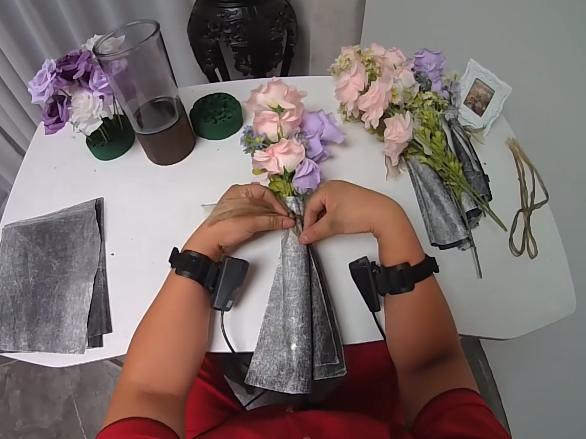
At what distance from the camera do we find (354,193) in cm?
36.6

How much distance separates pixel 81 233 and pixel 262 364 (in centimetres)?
36.8

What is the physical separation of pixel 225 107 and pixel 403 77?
1.207 feet

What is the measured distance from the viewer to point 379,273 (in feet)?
1.279

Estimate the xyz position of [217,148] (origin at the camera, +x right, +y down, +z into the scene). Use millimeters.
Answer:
(-134, -131, 552)

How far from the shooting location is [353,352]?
29.77 inches

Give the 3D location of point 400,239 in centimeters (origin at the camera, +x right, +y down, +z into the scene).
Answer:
(12.7, 2.3, 35.5)

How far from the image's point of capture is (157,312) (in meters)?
0.344

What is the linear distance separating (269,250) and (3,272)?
51.1cm

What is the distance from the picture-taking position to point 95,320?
0.385 m

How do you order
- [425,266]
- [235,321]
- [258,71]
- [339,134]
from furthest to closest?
[258,71]
[339,134]
[235,321]
[425,266]

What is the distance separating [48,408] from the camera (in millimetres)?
851

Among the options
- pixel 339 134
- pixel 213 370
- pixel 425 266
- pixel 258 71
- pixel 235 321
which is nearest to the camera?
pixel 425 266

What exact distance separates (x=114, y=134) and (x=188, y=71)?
2.360 feet

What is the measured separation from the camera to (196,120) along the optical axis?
1.773 ft

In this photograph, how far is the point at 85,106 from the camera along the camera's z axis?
1.299ft

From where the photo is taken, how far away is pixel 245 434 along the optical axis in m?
0.289

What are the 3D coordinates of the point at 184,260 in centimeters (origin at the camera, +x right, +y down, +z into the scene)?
(-13.5, 5.2, 37.4)

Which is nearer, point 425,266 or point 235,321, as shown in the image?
point 425,266

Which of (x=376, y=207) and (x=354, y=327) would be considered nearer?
(x=376, y=207)

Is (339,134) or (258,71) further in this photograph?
(258,71)

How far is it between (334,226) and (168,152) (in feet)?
1.064

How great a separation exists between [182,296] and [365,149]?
0.401 m
